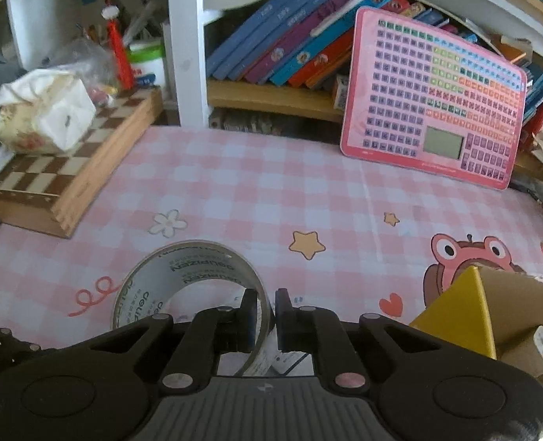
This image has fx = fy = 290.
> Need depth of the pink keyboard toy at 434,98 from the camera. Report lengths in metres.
0.35 metres.
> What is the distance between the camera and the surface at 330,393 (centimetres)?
5 centimetres.
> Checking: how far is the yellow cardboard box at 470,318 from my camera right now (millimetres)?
123 millimetres.
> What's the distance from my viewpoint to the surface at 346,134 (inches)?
15 inches.
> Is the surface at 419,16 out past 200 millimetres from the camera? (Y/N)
Y.
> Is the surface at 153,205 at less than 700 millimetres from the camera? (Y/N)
Y.
